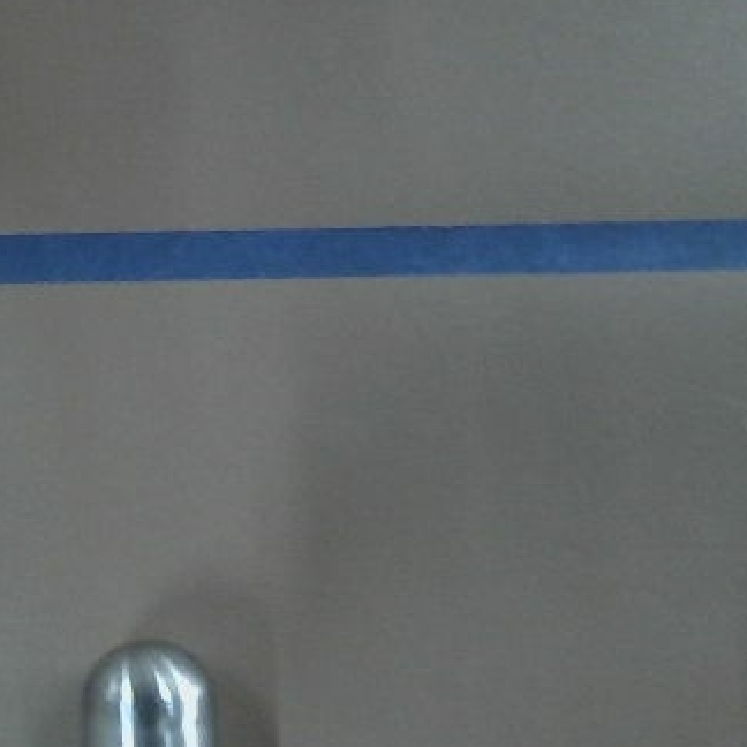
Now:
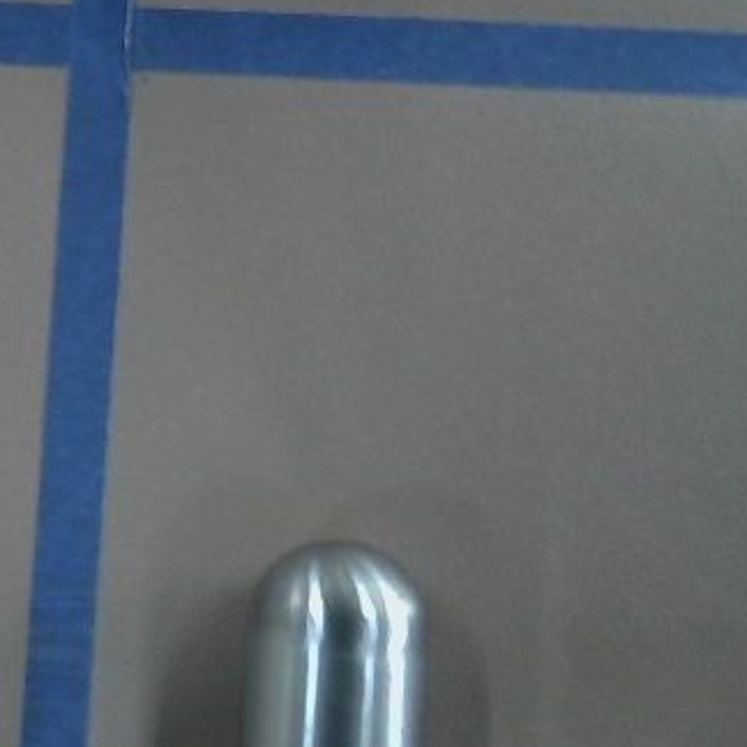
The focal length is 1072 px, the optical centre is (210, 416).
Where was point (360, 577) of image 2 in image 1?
[159, 670]
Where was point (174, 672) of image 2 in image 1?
[34, 746]
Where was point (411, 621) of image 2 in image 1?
[200, 700]
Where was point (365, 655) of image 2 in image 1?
[165, 730]
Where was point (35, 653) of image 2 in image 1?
out of view
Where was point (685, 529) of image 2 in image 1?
[412, 606]
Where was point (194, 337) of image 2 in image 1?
[32, 487]
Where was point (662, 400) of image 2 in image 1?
[389, 509]
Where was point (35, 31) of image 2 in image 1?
out of view
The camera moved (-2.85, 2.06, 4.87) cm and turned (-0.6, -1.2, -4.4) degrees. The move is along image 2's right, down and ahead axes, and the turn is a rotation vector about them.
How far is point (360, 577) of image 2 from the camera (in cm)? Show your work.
In image 1: (159, 670)
Lens distortion: small
With the camera's turn undone = (159, 670) rotated by (0.6, 1.2, 4.4) degrees = (163, 654)
Shift in x = 163 - 360 = -197 px
Pixels from centre = 163 - 210 = -47 px
Depth = (focal length × move right - pixels from centre × move ahead) / shift = (1072 × (-2.85) - (-47) × 4.87) / (-197) = (-3055.2 - (-228.89)) / (-197) = -2826.31 / (-197) = 14.3 cm
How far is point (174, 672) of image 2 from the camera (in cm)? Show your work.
In image 1: (34, 746)
Lens distortion: small
With the camera's turn undone = (34, 746) rotated by (0.6, 1.2, 4.4) degrees = (33, 719)
Shift in x = 33 - 174 = -141 px
Pixels from centre = 33 - 210 = -177 px
Depth = (focal length × move right - pixels from centre × move ahead) / shift = (1072 × (-2.85) - (-177) × 4.87) / (-141) = (-3055.2 - (-861.99)) / (-141) = -2193.21 / (-141) = 15.6 cm
